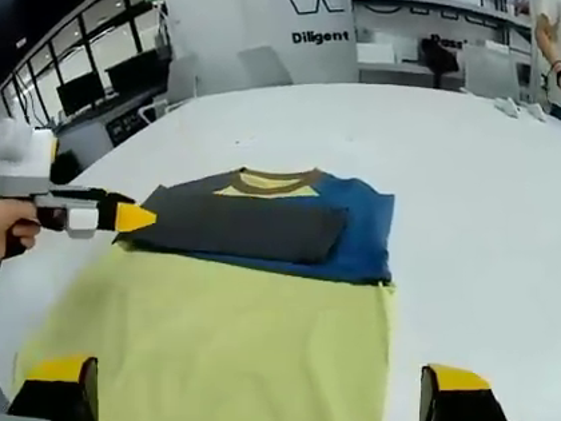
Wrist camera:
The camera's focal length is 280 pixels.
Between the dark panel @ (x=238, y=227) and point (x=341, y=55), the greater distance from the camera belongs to point (x=341, y=55).
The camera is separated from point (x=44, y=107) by 3.7 metres.
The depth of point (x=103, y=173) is 0.6 metres.
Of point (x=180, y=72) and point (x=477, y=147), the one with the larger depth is point (x=180, y=72).
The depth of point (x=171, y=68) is 2.1 metres.
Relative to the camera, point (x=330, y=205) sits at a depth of 0.3 metres.
